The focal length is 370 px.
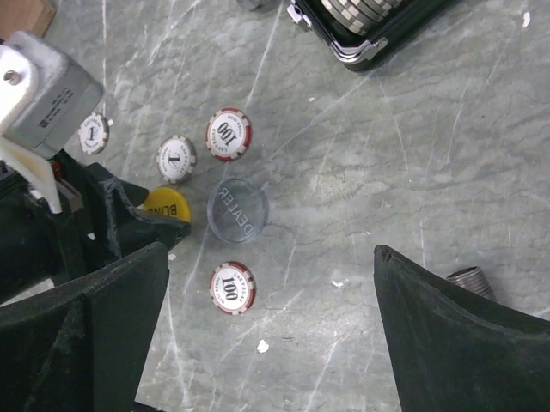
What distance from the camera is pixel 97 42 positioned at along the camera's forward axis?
0.359m

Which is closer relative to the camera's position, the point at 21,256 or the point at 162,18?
the point at 21,256

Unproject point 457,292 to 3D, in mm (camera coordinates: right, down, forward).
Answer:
(46, 22, 92)

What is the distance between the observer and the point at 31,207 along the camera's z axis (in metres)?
0.193

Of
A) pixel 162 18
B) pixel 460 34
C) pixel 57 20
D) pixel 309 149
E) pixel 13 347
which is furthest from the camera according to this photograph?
pixel 57 20

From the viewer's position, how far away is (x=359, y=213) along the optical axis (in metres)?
0.242

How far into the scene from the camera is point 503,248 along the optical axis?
20.4 cm

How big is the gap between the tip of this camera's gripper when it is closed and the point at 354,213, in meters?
0.110

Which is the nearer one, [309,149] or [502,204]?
[502,204]

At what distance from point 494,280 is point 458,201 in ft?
0.159

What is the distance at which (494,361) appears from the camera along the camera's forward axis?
0.062 m

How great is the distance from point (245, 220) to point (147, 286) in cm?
15.7

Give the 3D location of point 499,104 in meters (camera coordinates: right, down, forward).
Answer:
(0.126, -0.057, 0.205)

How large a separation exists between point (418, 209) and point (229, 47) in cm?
18.6

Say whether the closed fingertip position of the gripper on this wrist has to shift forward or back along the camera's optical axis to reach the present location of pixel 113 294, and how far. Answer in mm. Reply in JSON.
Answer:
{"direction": "back", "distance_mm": 48}

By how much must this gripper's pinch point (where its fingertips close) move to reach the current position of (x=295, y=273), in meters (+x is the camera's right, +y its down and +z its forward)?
(0.017, 0.030, 0.114)

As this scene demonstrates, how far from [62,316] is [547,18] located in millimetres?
255

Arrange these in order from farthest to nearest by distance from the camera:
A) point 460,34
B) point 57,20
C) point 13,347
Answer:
point 57,20 → point 460,34 → point 13,347

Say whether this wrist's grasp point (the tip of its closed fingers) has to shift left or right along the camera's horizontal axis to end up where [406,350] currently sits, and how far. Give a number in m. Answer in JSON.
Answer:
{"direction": "right", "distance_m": 0.040}

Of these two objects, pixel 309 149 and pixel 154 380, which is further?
pixel 154 380

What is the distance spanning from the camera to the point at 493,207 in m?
0.206

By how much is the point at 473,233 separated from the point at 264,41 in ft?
0.638

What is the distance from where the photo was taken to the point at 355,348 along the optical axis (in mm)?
244

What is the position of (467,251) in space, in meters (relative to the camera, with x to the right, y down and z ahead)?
(0.112, 0.026, 0.213)

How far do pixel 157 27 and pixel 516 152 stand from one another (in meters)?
0.293

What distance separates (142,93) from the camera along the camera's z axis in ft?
1.090

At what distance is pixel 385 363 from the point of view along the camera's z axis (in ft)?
0.770
